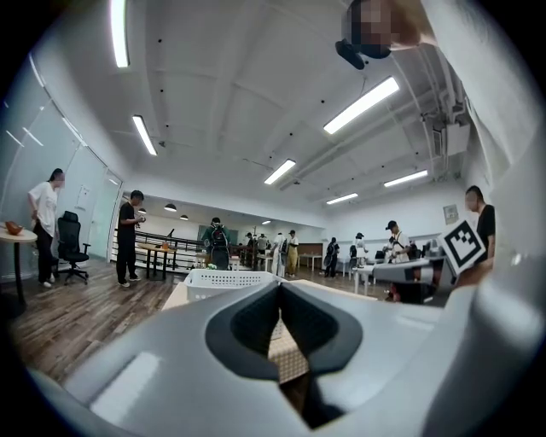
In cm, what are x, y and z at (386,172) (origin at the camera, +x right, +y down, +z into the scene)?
(327.3, -135.0, 303.1)

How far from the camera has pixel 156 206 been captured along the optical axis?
14.978 feet

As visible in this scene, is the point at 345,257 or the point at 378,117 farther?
the point at 345,257

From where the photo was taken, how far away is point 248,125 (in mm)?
2502

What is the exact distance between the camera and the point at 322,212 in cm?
569.5

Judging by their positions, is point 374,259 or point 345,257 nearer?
point 374,259

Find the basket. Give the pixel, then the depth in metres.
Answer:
(223,281), 0.540 metres

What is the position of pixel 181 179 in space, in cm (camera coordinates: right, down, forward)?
(-283.2, -115.4, 327.2)

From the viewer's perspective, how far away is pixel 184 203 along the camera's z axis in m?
3.410

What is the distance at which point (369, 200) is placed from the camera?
14.222ft

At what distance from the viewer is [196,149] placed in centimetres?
312.3

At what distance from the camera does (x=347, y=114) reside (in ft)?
4.242

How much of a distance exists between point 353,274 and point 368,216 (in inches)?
87.94

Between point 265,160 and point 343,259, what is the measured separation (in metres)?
4.410

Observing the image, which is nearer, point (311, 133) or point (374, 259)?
point (311, 133)

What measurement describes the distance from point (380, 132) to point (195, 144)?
4.457 m

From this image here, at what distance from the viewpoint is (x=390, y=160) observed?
2.564 metres

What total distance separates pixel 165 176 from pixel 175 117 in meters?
1.780
